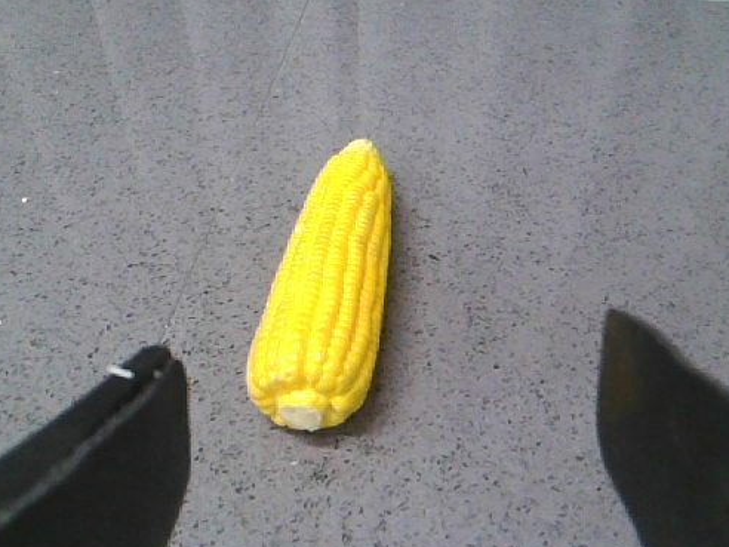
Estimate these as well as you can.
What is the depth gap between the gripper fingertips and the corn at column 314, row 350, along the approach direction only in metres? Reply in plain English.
I'd say 0.142 metres.

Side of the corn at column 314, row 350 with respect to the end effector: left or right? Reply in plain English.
Hmm, left.

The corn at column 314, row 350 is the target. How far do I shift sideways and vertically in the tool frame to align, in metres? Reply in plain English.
You'd move 0.030 metres to the left and 0.083 metres down.

